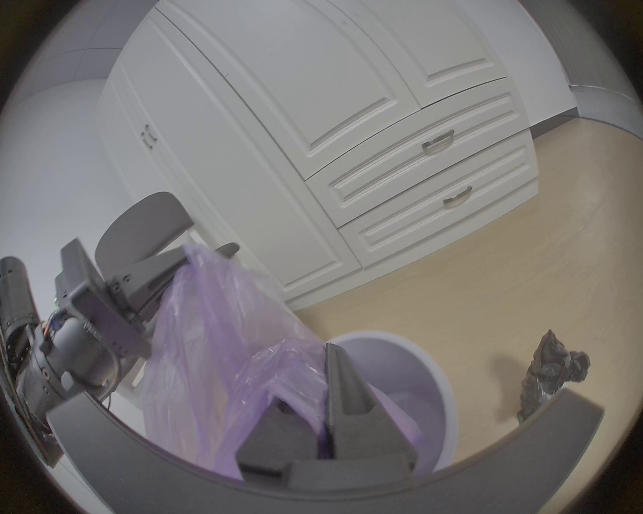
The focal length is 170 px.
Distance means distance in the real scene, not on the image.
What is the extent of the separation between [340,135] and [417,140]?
21.4 centimetres

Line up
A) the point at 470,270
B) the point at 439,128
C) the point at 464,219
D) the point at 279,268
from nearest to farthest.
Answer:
1. the point at 439,128
2. the point at 470,270
3. the point at 464,219
4. the point at 279,268

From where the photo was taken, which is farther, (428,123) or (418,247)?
(418,247)

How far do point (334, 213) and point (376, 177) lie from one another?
0.553ft

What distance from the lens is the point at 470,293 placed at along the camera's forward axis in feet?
1.20

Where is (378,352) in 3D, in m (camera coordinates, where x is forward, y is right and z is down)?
(0.217, 0.079, 0.132)

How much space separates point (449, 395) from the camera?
0.10 meters

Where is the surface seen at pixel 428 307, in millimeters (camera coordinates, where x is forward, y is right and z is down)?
(427, 299, 139)

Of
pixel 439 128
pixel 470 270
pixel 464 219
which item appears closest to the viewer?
pixel 439 128

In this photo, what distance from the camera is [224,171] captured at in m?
0.51

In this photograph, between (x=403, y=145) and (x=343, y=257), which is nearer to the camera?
(x=403, y=145)

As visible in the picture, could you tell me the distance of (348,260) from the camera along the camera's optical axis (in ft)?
2.06

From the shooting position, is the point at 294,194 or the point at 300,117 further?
the point at 294,194

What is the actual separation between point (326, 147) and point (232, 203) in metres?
0.38

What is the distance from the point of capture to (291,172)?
19.26 inches

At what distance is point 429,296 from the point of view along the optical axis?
1.484 feet

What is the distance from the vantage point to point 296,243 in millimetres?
619

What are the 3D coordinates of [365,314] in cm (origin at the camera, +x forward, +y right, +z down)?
(56.0, 14.8, 19.0)

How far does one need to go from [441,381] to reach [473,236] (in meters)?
0.60

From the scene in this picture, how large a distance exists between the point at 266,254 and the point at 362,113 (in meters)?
0.57

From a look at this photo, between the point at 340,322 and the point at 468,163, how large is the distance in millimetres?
671

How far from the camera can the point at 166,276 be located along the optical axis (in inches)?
3.91

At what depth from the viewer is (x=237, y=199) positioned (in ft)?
1.83
